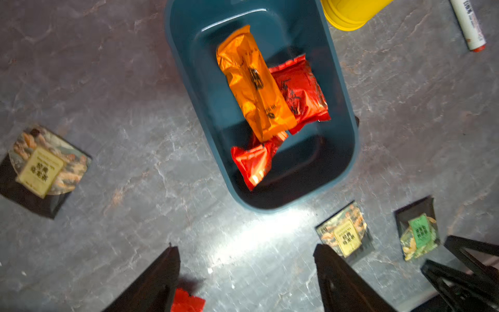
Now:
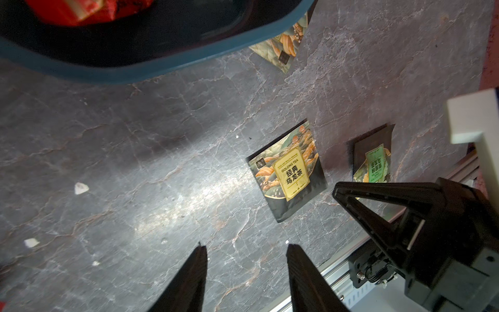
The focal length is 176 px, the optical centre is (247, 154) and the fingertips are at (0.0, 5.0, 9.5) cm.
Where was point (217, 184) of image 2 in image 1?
[297, 243]
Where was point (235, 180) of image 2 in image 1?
[307, 241]
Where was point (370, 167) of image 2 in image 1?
[415, 233]
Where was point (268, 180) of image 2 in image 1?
[330, 242]
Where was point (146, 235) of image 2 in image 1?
[258, 273]
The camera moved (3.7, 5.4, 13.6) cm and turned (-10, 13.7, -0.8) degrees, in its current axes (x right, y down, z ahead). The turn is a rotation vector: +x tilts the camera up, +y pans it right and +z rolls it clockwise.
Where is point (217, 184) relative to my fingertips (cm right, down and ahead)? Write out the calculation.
Same point in image 1: (297, 243)
Lens distortion: small
With the camera's turn undone = (297, 243) rotated by (10, -13.7, 0.8) degrees = (251, 205)
Shift in x = 251 - 217 = 34 px
Pixels from centre = 251 - 247 = 4 px
Depth = (focal length * move right - pixels from centre * move ahead) / shift = (176 * 3.7 - 4 * 13.6) / 34 = (651.2 - 54.4) / 34 = 596.8 / 34 = 17.6 cm
Right of the camera ≈ -3.0 cm
Down from the camera ≈ 2.8 cm
Offset = (right, down, depth) - fingertips = (-3.0, 2.8, 17.6) - (0.0, 5.0, 9.5) = (-3.0, -2.2, 8.1) cm
Between the fingers? no
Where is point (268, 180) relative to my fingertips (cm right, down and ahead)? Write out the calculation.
Same point in image 1: (330, 242)
Lens distortion: small, but non-square pixels can throw off triangulation
Depth ≈ 19.0 cm
Right of the camera ≈ 2.3 cm
Down from the camera ≈ 2.6 cm
Offset = (right, down, depth) - fingertips = (2.3, 2.6, 19.0) - (0.0, 5.0, 9.5) = (2.3, -2.4, 9.5) cm
Between the fingers? no
